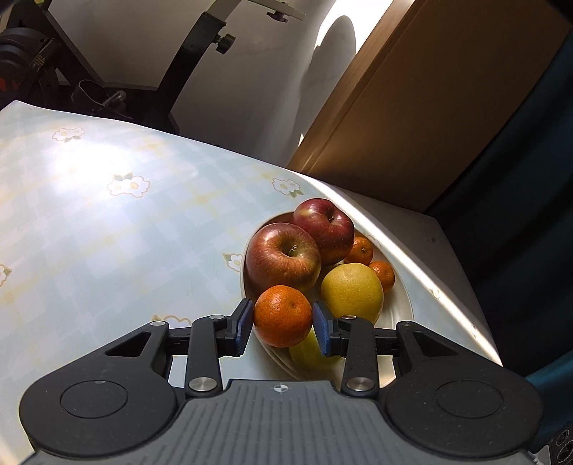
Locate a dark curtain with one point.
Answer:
(519, 179)

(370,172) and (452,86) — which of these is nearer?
(452,86)

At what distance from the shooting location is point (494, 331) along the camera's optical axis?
1.353ft

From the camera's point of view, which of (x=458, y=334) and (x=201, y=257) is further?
(x=458, y=334)

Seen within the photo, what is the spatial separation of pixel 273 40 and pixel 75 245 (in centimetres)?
87.7

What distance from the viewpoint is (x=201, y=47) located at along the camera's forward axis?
47.8 cm

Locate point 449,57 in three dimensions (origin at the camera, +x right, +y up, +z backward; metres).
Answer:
(0.246, 0.279, -0.270)

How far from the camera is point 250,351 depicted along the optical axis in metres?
0.195

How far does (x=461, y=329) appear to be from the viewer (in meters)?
0.345

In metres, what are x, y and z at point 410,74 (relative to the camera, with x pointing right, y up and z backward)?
(0.181, 0.244, -0.301)

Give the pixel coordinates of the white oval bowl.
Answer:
[403,315]

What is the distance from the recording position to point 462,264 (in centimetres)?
50.7

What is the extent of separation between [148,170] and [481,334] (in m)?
0.577

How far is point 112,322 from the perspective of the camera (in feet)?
0.517

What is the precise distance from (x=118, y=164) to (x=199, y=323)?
0.247 m

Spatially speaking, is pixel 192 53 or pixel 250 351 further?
pixel 192 53

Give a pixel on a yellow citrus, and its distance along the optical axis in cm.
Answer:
(350, 291), 21.3 cm

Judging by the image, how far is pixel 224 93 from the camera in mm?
836

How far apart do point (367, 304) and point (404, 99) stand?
0.317 meters

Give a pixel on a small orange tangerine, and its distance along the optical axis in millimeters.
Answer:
[282,316], 133 millimeters

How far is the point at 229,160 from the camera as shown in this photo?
341 millimetres
